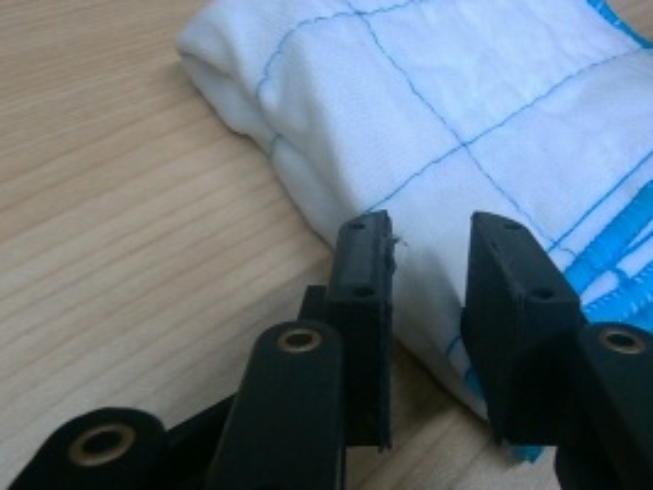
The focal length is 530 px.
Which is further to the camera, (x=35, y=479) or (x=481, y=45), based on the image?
(x=481, y=45)

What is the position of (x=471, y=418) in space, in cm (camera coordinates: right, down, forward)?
(3.1, 3.7, 11.1)

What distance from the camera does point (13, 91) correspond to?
0.152 metres

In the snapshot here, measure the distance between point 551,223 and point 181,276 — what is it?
0.287ft

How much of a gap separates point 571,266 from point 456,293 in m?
0.037

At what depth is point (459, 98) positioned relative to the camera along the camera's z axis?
13.7cm

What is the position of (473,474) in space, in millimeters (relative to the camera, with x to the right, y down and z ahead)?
(30, 47, 105)

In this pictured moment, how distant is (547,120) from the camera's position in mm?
136

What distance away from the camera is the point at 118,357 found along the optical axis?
0.372 ft

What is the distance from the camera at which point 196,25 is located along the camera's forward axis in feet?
0.476

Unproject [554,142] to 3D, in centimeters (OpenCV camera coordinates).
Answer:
(5.9, -2.7, 13.2)

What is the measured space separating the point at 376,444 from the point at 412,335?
0.089 ft

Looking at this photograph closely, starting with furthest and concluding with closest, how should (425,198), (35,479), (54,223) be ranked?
(54,223) > (425,198) > (35,479)

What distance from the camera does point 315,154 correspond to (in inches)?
5.03

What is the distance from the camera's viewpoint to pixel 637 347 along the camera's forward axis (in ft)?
0.209

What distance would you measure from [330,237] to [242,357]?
35 millimetres

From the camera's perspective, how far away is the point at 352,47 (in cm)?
13.6

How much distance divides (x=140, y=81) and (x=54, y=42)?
0.030 m

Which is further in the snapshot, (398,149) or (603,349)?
(398,149)

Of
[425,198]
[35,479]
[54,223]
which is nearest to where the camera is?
[35,479]

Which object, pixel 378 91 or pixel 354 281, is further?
pixel 378 91

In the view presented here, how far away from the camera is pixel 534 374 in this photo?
2.77 inches

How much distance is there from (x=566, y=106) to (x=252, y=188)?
0.089 m
